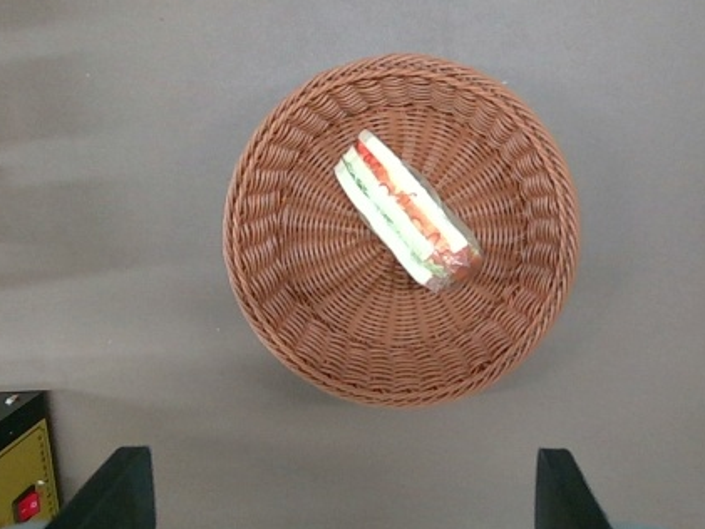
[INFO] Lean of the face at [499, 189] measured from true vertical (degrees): 88
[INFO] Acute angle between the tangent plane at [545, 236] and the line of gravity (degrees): 29
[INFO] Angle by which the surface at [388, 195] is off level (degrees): 44
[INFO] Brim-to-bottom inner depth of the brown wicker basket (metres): 0.047
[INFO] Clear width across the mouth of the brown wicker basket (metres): 0.275
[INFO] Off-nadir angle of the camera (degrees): 11
